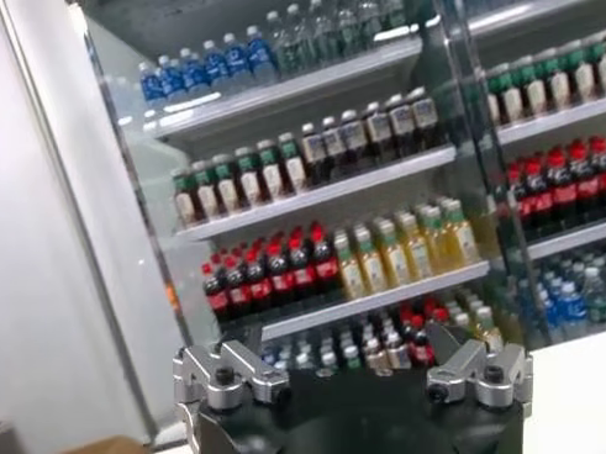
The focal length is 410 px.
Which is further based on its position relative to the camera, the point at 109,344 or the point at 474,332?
the point at 109,344

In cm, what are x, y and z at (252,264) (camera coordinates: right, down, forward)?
(-15.7, 11.9, 128.9)

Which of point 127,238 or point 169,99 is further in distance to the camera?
point 127,238

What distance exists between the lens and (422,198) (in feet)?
4.919

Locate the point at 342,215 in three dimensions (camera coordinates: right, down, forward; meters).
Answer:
(0.151, -0.044, 1.537)

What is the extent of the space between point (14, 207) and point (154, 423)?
123.7cm

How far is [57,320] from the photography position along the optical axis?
2010 mm

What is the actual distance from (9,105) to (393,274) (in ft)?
6.137

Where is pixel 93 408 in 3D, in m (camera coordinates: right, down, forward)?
(-1.046, 0.909, 2.053)

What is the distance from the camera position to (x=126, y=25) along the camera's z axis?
1.338 metres

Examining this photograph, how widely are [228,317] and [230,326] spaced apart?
28mm

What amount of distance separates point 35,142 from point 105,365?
1.106 meters

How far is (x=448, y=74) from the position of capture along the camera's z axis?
110.2 centimetres

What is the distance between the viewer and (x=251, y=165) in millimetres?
1281

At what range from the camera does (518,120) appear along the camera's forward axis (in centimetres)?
122.1

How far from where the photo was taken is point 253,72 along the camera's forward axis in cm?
129.5

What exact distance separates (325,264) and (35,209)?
1.506m

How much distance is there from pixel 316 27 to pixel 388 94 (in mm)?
362

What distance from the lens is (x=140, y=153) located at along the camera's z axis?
119.8 centimetres

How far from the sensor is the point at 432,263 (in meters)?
1.251

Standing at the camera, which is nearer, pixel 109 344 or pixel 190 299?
pixel 190 299
